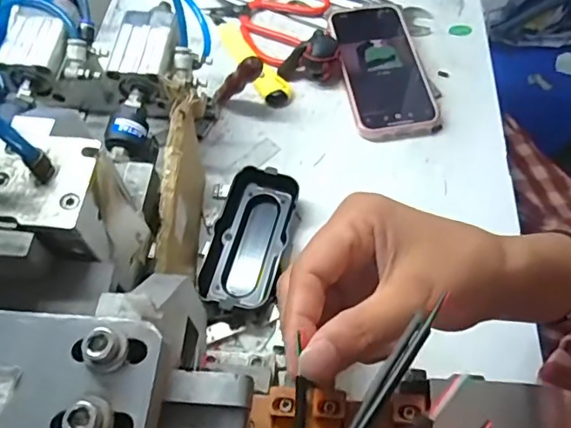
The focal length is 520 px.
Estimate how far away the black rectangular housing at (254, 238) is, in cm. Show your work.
Edges: (273, 171), (225, 311)
Real span across the line of sight ≈ 11.1 cm
Apparent span = √((273 - 225)² + (311 - 171)²) = 148 px
Distance from the camera = focal length × real span / apparent span = 520 × 11.1 / 148 = 39.0 cm
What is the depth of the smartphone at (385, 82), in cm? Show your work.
Edges: (368, 7), (403, 138)
Real span across the line of sight ≈ 12.9 cm
Apparent span = √((403 - 368)² + (138 - 7)²) = 136 px
Distance from the camera = focal length × real span / apparent span = 520 × 12.9 / 136 = 49.3 cm
